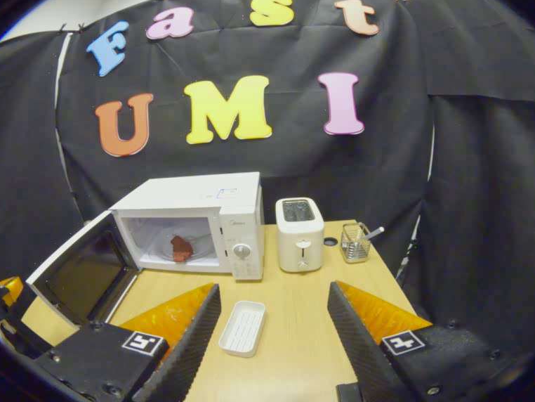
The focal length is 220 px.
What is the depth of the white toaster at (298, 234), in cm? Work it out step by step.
Physical size ≈ 11.6 cm
Opposite edges: (278, 236), (324, 233)
Apparent size = √((324 - 278)² + (236 - 233)²) = 46 px
Distance = focal length × physical size / apparent size = 220 × 11.6 / 46 = 55.5 cm
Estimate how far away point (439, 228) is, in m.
0.796
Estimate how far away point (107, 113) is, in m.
0.747
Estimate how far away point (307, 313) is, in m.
0.449
